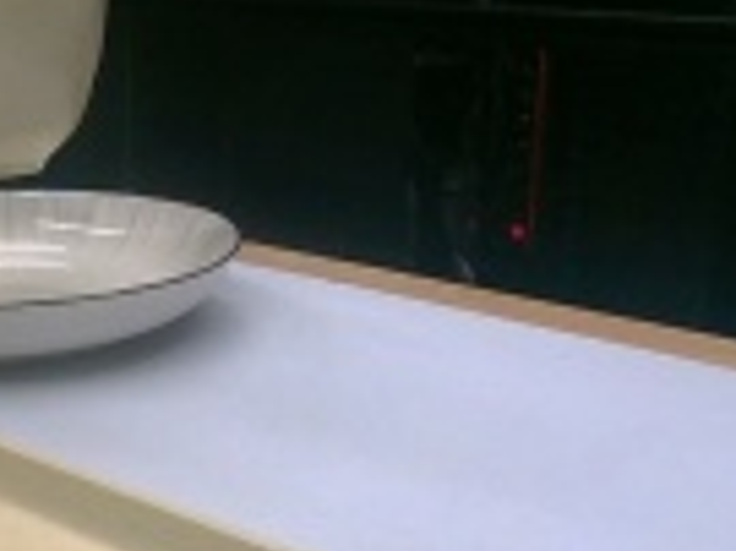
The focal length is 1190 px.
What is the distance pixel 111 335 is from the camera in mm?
383

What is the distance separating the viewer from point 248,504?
302 mm

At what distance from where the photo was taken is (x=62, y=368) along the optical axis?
389 millimetres

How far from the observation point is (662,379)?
412mm

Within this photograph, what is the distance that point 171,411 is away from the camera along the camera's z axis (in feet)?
1.174

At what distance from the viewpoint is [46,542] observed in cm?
26.9

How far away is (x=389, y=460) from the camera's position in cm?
33.5

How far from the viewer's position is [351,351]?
42.3 cm

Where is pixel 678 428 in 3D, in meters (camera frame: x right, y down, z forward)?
(0.093, 0.047, 0.368)

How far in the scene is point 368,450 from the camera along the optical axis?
340 mm
